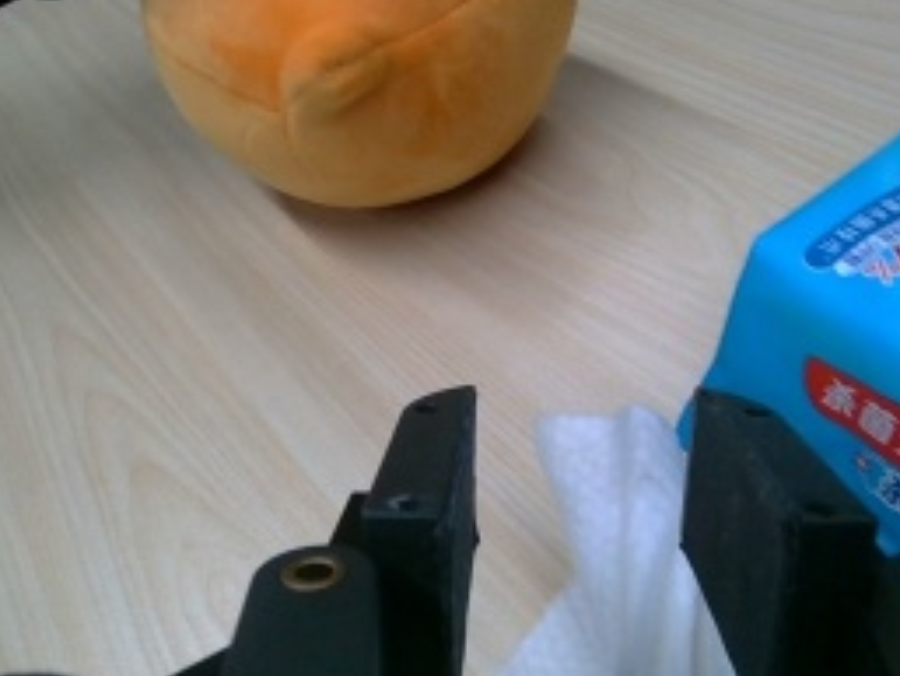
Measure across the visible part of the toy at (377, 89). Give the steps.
True size ≈ 11.9 cm
Endpoints: (169, 89), (548, 89)
Apparent size = 548 − 169 = 379 px
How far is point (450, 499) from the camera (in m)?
0.078
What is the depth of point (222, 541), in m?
0.199
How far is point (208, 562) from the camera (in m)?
0.196
